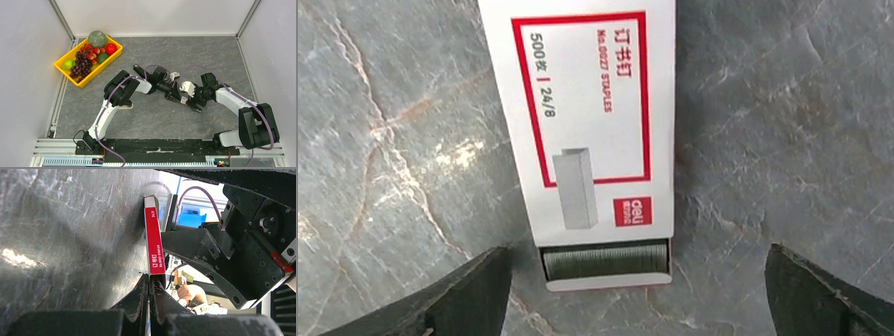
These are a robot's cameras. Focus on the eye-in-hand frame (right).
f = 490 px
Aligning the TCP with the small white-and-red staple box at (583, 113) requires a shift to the left.
